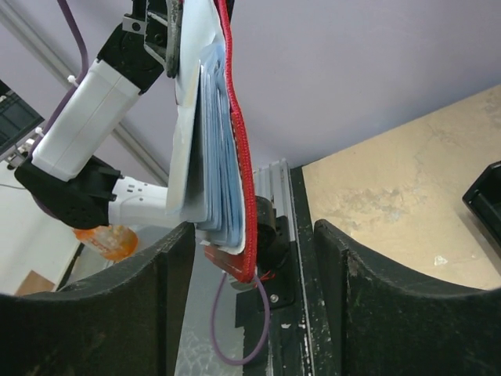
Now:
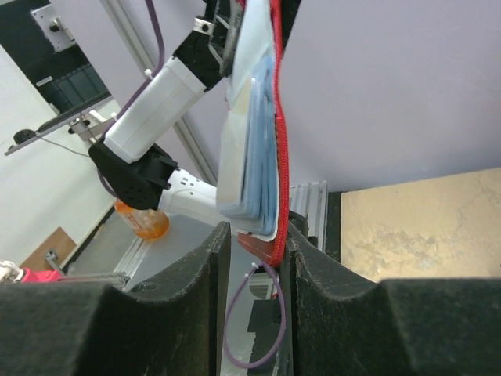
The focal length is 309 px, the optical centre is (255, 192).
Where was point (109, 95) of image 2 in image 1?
[42, 119]
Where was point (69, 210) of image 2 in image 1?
[37, 250]
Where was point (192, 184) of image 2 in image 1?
[140, 190]
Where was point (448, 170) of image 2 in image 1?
[399, 121]
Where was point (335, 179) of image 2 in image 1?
[294, 155]
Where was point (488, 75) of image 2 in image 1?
[414, 18]
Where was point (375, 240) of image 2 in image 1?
[342, 205]
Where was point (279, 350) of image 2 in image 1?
[269, 338]
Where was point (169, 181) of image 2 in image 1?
[113, 191]
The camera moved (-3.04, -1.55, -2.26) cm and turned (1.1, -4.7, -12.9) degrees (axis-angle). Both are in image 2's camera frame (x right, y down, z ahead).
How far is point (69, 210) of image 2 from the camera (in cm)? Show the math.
Same point in image 1: (37, 250)
Lens distortion: small
With the camera's turn undone = (37, 250) rotated by (-1.1, 4.7, 12.9) degrees = (65, 208)
Disparity in x = 65 − 69 = -4 px, too small to triangulate
Estimated depth ≈ 272.2 cm
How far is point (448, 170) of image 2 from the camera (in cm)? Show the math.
Same point in image 1: (399, 121)
Lens distortion: small
With the camera's turn undone = (399, 121) rotated by (-1.1, 4.7, 12.9) degrees = (443, 162)
Disparity in y = 162 − 170 = -8 px, too small to triangulate
Estimated depth ≈ 70.2 cm
